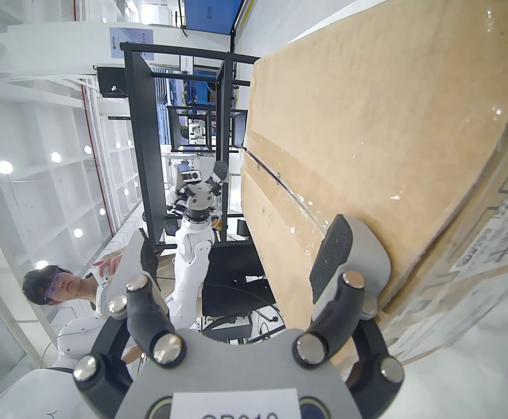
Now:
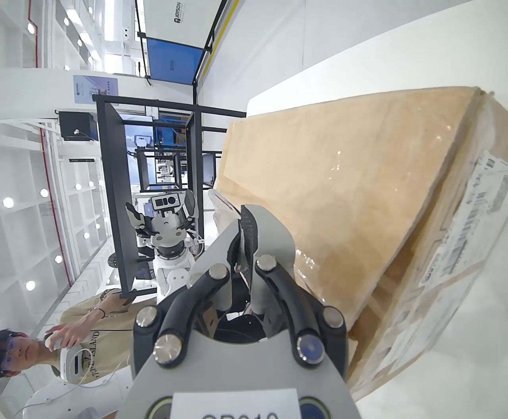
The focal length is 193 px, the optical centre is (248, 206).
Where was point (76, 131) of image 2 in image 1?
[113, 87]
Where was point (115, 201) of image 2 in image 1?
[143, 160]
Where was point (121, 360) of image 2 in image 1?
hidden
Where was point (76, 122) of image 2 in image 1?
[113, 77]
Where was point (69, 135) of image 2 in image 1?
[107, 92]
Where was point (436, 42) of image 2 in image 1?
out of view
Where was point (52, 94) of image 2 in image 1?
[90, 49]
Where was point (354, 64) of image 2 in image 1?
out of view
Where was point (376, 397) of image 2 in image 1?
hidden
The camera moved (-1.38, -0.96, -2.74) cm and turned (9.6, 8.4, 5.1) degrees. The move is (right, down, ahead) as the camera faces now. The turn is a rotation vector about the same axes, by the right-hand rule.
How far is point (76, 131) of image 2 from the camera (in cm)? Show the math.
In image 1: (113, 87)
Lens distortion: too large to triangulate
Depth ≈ 227.8 cm
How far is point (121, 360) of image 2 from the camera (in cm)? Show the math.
In image 1: hidden, so can't triangulate
Depth ≈ 74.0 cm
